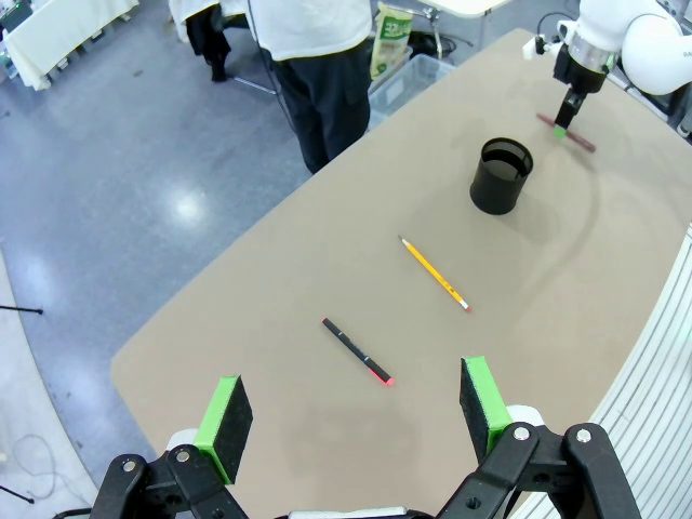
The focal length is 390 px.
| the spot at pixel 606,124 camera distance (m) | 0.678 |
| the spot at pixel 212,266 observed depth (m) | 0.626 |
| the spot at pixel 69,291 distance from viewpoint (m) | 1.710 |
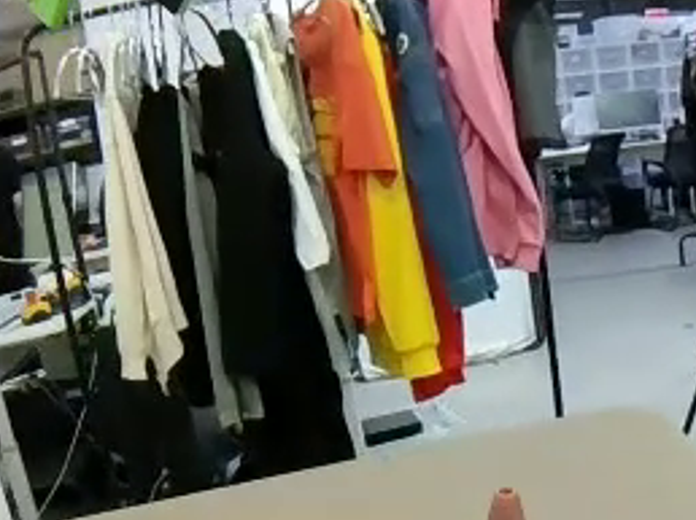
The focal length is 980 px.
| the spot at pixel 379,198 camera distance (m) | 1.882 |
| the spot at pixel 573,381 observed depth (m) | 3.971 |
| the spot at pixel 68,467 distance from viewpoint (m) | 3.334 |
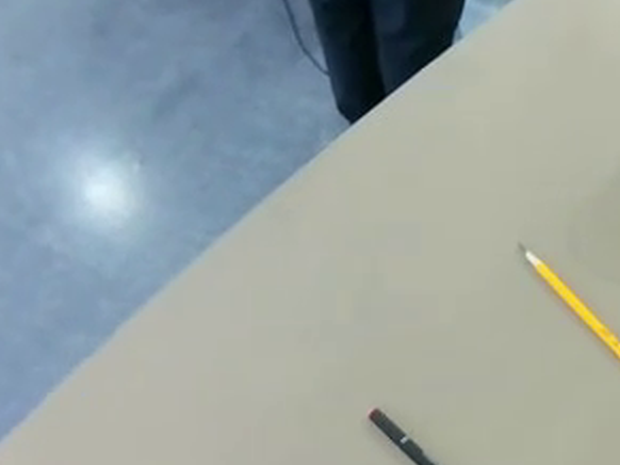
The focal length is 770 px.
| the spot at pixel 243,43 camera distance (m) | 2.066 |
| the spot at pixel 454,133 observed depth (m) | 0.665 |
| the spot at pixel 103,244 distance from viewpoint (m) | 1.864 |
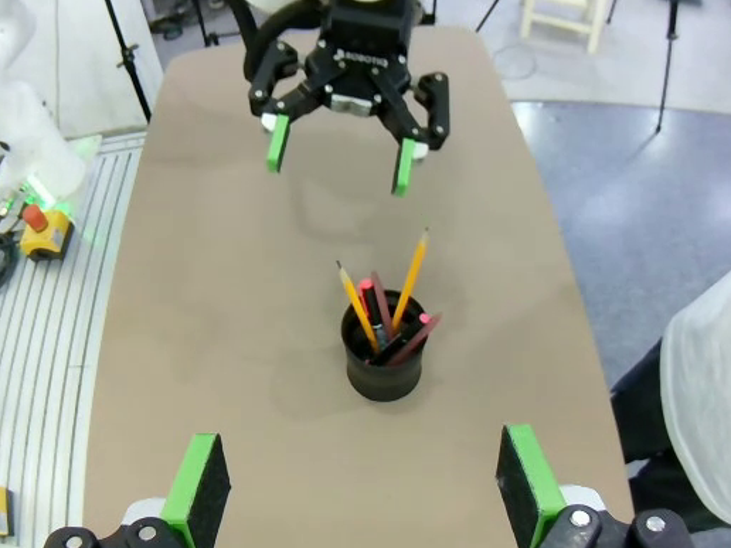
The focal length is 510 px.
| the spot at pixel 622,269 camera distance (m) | 1.717 |
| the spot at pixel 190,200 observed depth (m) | 0.703 |
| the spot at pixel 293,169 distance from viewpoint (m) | 0.726 |
